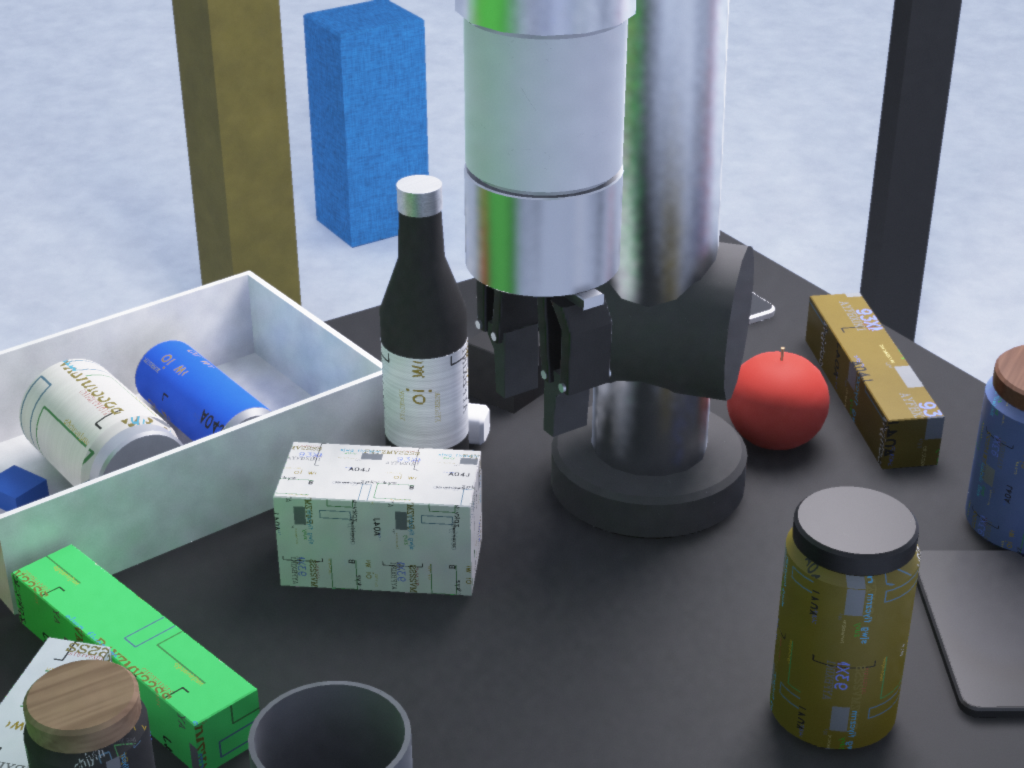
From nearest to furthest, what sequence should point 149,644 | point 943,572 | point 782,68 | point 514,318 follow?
point 514,318 → point 149,644 → point 943,572 → point 782,68

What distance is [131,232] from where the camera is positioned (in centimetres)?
315.9

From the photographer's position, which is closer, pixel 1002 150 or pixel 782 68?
pixel 1002 150

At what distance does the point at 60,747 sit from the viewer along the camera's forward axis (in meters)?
0.802

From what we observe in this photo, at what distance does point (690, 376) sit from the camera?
110.6cm

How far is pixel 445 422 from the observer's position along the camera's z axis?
1.177 metres

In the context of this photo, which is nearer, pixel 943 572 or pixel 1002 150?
pixel 943 572

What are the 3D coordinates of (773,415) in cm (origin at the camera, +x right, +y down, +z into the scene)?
(18.9, 2.3, 121.9)

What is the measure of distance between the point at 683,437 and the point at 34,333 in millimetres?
1907

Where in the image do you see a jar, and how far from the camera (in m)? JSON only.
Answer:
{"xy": [87, 718], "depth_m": 0.805}

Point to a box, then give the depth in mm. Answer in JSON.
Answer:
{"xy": [379, 518], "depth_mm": 1082}

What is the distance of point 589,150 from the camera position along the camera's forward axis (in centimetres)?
75.7

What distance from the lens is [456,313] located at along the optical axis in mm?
1144

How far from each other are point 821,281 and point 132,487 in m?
2.055

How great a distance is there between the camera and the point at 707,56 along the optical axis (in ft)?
3.255

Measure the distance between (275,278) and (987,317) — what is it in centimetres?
120.3

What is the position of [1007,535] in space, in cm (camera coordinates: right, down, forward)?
(33.4, 10.2, 113.8)

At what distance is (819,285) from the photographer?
2.974 metres

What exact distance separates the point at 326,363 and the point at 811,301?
0.400 metres
